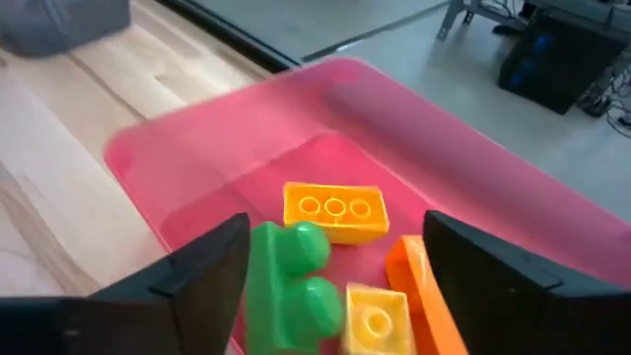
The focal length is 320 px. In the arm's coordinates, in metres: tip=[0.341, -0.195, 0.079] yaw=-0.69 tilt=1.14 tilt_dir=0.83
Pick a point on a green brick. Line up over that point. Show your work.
Green brick: at (293, 289)
Where the gripper would land: (327, 291)
Error right in the image ~ -0.015 m
Error up in the image ~ 0.004 m
Image right, in the arm's axes = (cos(yaw), sin(yaw)) = (cos(-0.69), sin(-0.69)) = (0.771, -0.637)
Image up, in the arm's axes = (-sin(yaw), cos(yaw)) = (0.637, 0.771)
Move = error right * image right + error up * image up = -0.015 * (0.771, -0.637) + 0.004 * (0.637, 0.771) = (-0.009, 0.013) m
New position = tip + move = (0.341, -0.195) + (-0.009, 0.013) = (0.332, -0.182) m
Length of the move = sqrt((-0.009)**2 + 0.013**2) = 0.016 m
Already lined up (within 0.02 m)? 0.016 < 0.02, so yes
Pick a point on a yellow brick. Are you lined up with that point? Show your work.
Yellow brick: at (375, 322)
Where the gripper would land: (327, 291)
Error right in the image ~ 0.026 m
Error up in the image ~ -0.006 m
Image right, in the arm's axes = (cos(yaw), sin(yaw)) = (cos(-0.69), sin(-0.69)) = (0.771, -0.637)
Image up, in the arm's axes = (-sin(yaw), cos(yaw)) = (0.637, 0.771)
Move = error right * image right + error up * image up = 0.026 * (0.771, -0.637) + (-0.006) * (0.637, 0.771) = (0.016, -0.021) m
New position = tip + move = (0.341, -0.195) + (0.016, -0.021) = (0.357, -0.216) m
Length of the move = sqrt(0.016**2 + (-0.021)**2) = 0.026 m
Lined up (within 0.02 m)? 0.026 >= 0.02, so no
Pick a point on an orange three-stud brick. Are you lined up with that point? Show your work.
Orange three-stud brick: at (334, 211)
Where the gripper would land: (327, 291)
Error right in the image ~ 0.010 m
Error up in the image ~ 0.062 m
Image right, in the arm's axes = (cos(yaw), sin(yaw)) = (cos(-0.69), sin(-0.69)) = (0.771, -0.637)
Image up, in the arm's axes = (-sin(yaw), cos(yaw)) = (0.637, 0.771)
Move = error right * image right + error up * image up = 0.010 * (0.771, -0.637) + 0.062 * (0.637, 0.771) = (0.047, 0.041) m
New position = tip + move = (0.341, -0.195) + (0.047, 0.041) = (0.388, -0.154) m
Length of the move = sqrt(0.047**2 + 0.041**2) = 0.062 m
Lined up (within 0.02 m)? 0.062 >= 0.02, so no
